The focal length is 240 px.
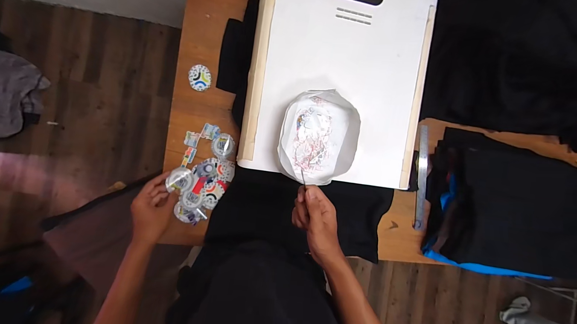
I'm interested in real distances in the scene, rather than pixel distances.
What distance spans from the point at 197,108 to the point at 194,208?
269 mm

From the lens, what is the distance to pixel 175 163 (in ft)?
2.099

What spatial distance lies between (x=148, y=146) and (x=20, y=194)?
685mm

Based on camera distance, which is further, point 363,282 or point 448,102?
point 363,282

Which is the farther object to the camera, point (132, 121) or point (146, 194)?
point (132, 121)

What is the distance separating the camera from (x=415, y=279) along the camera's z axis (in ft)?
5.308

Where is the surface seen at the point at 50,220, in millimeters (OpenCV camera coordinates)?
(-823, 202, 841)

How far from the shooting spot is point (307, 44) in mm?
526

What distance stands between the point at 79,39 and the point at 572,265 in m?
2.447

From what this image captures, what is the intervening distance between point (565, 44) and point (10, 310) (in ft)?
7.299

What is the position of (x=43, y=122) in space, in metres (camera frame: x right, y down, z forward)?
(-1.328, -0.214, 1.316)

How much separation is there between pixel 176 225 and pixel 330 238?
446 mm

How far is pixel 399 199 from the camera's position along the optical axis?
755 millimetres

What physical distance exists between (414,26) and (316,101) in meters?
0.295

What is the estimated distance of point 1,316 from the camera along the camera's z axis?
1134 millimetres

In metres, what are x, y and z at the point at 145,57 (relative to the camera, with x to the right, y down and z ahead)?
(-0.818, -0.596, 1.388)

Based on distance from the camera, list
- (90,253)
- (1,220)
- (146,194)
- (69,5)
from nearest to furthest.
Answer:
1. (146,194)
2. (90,253)
3. (1,220)
4. (69,5)

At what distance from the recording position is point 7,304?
1132 mm

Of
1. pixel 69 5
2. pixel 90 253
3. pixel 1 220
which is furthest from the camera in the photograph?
pixel 69 5

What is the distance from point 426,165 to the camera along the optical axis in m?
0.758

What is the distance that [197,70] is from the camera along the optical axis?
2.143 feet

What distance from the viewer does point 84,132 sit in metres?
1.348

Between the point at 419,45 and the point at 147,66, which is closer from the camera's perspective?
the point at 419,45
